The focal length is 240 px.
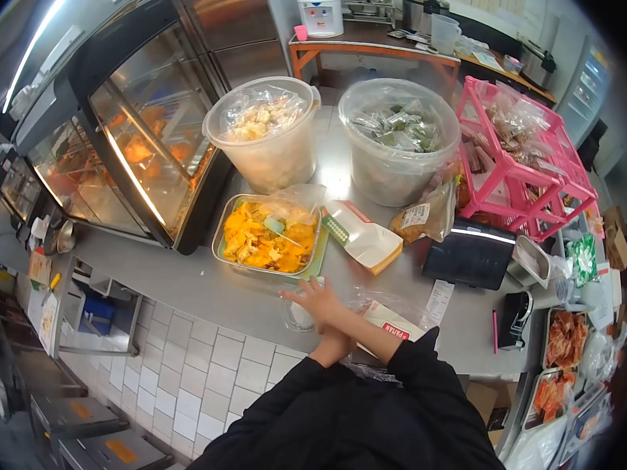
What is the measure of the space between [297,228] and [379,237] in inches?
8.60

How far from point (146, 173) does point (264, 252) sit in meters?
0.444

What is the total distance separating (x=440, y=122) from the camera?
0.480 metres

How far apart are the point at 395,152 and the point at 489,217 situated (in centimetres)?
37.1

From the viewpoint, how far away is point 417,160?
43.8cm

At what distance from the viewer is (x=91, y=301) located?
1.064m

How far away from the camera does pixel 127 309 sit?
122.0cm

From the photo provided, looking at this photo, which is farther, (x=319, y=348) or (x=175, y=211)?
(x=175, y=211)

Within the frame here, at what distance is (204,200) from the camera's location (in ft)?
2.213

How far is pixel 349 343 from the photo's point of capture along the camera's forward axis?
0.440 m

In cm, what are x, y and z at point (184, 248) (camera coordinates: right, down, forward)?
(-35.3, 3.6, 59.8)

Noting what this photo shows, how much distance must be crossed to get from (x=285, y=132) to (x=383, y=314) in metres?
0.461

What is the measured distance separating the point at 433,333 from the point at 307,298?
27.7cm

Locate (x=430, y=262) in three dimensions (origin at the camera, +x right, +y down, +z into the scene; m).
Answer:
(0.283, 0.064, 0.529)

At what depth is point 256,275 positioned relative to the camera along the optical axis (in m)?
0.632

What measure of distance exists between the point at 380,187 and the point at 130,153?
0.630 metres

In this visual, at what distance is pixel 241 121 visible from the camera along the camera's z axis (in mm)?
574

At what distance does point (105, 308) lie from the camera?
1.135 meters

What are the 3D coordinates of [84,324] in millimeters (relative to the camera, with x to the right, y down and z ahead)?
(-1465, 569, 938)

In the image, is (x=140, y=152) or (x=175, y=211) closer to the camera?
(x=140, y=152)
